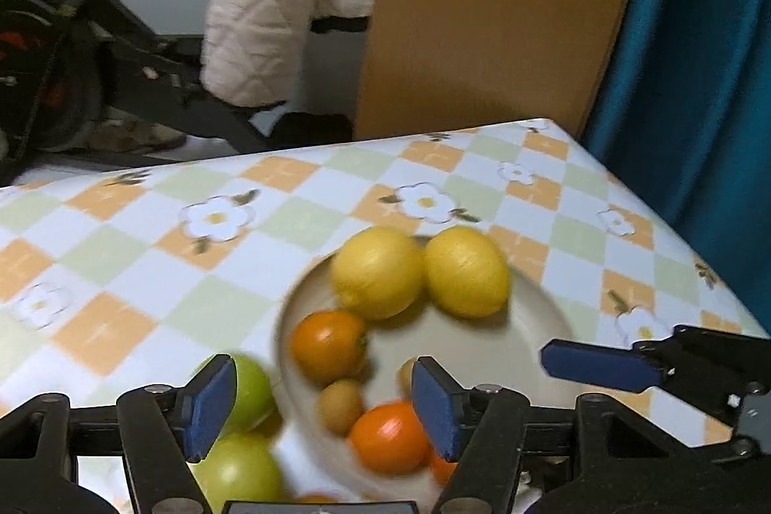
is the large yellow lemon near (x=378, y=270) thinner than 12 cm across
Answer yes or no. Answer: Yes
the depth at the green fruit near (x=240, y=468) in centimetres? Answer: 20.9 cm
Estimate the true distance between the exercise bike near (x=58, y=51) and the orange near (x=389, y=438). In centimetres, please. Answer: 112.7 cm
